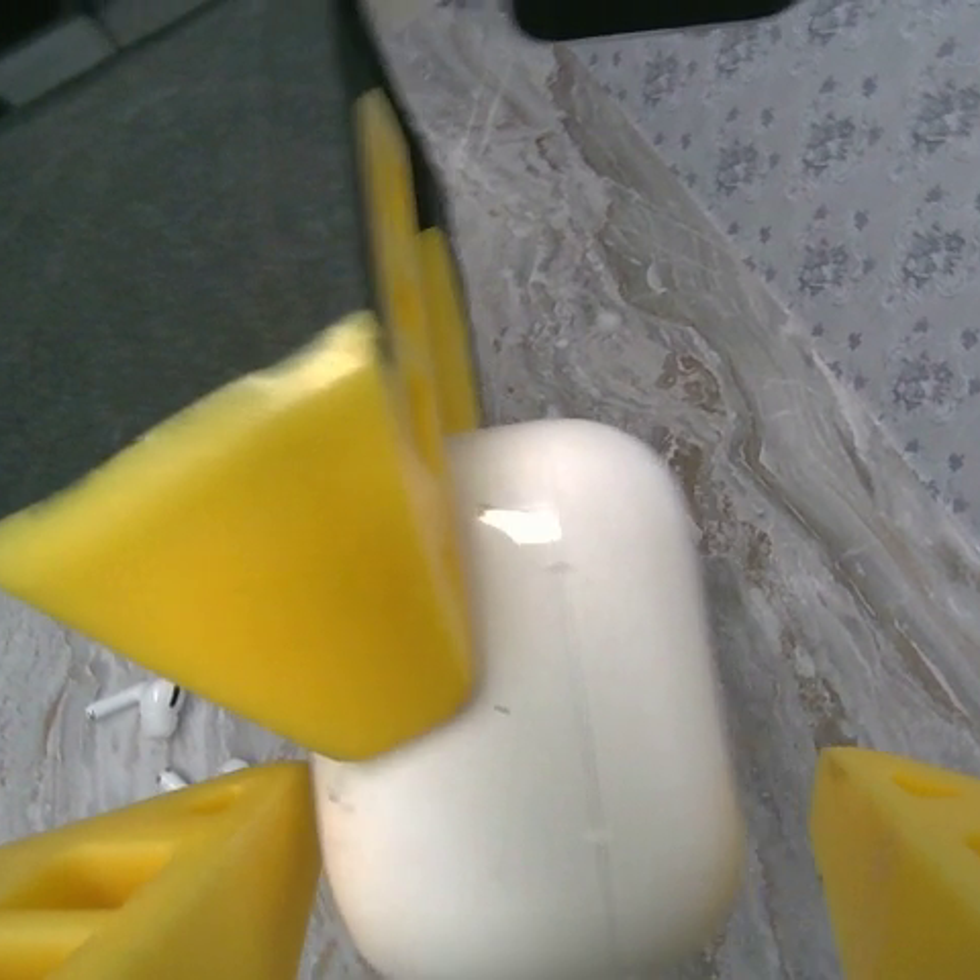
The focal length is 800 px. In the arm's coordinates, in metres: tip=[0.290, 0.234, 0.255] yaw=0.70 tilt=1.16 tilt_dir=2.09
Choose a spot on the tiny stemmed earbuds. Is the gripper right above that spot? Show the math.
Tiny stemmed earbuds: pixel (158, 711)
Spot straight below the gripper: (565, 792)
Gap right in the image ≈ -0.068 m
Gap up in the image ≈ 0.086 m
Image right, in the arm's axes = (cos(yaw), sin(yaw)) = (cos(0.70), sin(0.70)) = (0.765, 0.644)
Image up, in the arm's axes = (-sin(yaw), cos(yaw)) = (-0.644, 0.765)
Move = gap right × image right + gap up × image up = -0.068 × (0.765, 0.644) + 0.086 × (-0.644, 0.765) = (-0.107, 0.022) m
Target = tip + move = (0.290, 0.234) + (-0.107, 0.022) = (0.183, 0.256) m
Distance to move = √((-0.107)² + 0.022²) = 0.109 m
Lined up (within 0.02 m)? 0.109 ≥ 0.02, so no
